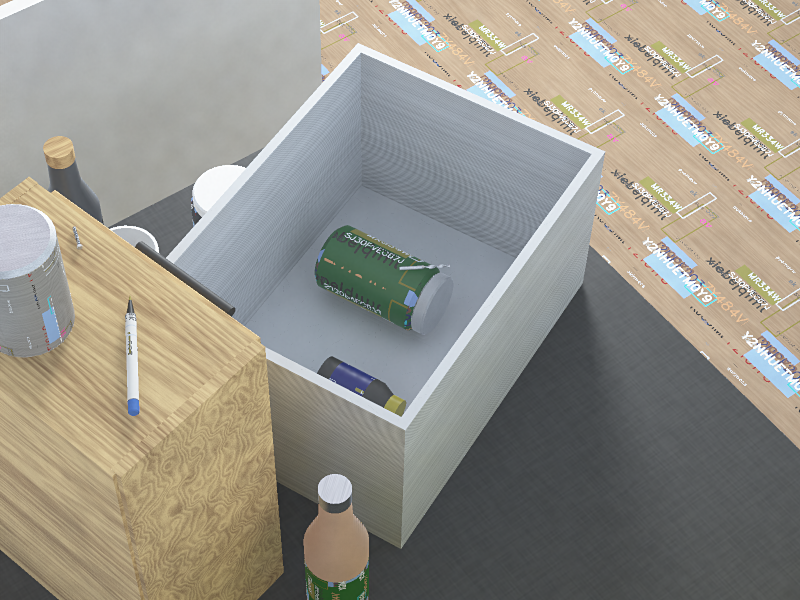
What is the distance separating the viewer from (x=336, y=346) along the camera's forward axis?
5.913 ft

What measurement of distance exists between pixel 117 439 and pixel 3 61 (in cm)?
81.1

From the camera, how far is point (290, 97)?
232.1 cm

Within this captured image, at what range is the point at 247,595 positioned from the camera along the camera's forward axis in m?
1.592

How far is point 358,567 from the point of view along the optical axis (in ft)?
4.913

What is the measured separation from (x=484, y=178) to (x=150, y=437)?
653mm

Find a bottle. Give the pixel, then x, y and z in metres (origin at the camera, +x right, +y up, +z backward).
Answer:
(336,546), at (-0.057, -0.220, -1.469)

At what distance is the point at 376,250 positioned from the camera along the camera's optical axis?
5.867 feet

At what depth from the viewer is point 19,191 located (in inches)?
56.17

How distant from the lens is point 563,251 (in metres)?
1.718

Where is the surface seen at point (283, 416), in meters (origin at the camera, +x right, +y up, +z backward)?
(-0.113, -0.113, -1.589)

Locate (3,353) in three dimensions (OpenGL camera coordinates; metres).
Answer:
(-0.318, -0.043, -1.317)

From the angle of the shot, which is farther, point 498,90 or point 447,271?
point 498,90

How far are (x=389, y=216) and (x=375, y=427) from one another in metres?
0.463

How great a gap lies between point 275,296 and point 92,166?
0.449 m

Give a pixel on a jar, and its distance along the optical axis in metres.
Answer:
(382,281), 1.771 metres

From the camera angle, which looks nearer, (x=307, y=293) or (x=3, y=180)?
(x=307, y=293)

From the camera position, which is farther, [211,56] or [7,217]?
[211,56]

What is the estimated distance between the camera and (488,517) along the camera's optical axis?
66.10 inches
